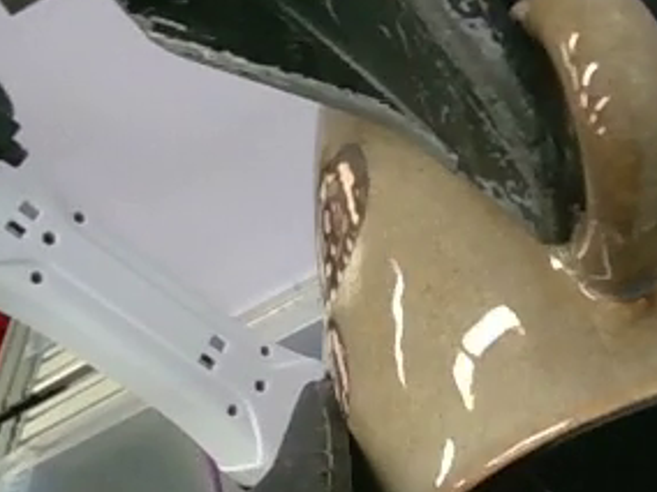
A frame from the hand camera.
> Estimate the camera's range to the point at (x=519, y=139). Answer in cm.
Roughly 9 centimeters.
> distance from camera to the point at (x=211, y=384) (cm)?
Roughly 48 centimeters.
> Camera-to-point at (x=209, y=151) range (cm)?
Roughly 80 centimeters.
> What's the camera depth reading for the point at (x=489, y=26) (cm)?
Roughly 9 centimeters.
> Next: the point at (x=621, y=463) or the point at (x=146, y=209), which is closer to the camera?
The point at (x=621, y=463).
> What's the range from the camera to the point at (x=195, y=51) (cm)?
Roughly 14 centimeters.
> Straight-line distance, the point at (x=146, y=209) to the point at (x=209, y=151) (cm)?
Roughly 8 centimeters.
> The point at (x=519, y=139) to the point at (x=621, y=463), how far (cm)?
Roughly 7 centimeters.
